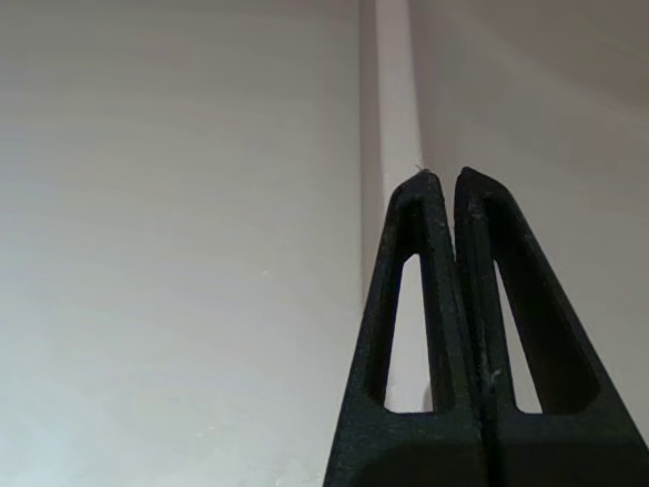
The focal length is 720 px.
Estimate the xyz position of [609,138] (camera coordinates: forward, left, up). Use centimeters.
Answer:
(46.2, -19.2, 7.0)

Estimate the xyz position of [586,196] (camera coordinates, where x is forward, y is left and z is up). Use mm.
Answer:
(426, -162, 29)

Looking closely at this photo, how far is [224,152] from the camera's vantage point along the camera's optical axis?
392 millimetres

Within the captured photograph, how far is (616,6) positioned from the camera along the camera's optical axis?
17.44 inches

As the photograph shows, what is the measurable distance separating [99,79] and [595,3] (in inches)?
12.32

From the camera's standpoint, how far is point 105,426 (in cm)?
29.2

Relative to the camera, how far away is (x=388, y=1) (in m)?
0.35

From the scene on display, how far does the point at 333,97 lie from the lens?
16.50 inches

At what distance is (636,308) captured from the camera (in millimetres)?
371

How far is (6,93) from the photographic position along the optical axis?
1.394ft

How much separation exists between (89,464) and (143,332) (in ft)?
0.20

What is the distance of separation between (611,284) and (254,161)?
0.676 ft

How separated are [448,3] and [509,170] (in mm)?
116

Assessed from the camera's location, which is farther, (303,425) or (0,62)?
(0,62)

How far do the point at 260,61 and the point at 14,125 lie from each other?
143mm

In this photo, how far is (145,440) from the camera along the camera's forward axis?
0.945 ft

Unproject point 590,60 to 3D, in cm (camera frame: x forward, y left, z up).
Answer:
(46.4, -18.0, 12.3)

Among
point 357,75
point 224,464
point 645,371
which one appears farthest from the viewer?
point 357,75

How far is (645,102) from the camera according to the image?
47.5cm

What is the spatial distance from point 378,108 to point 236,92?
139 millimetres

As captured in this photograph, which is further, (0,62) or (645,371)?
(0,62)

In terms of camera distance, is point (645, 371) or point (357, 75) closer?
point (645, 371)

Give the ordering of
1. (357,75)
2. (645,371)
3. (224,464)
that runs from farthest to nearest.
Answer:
(357,75), (645,371), (224,464)
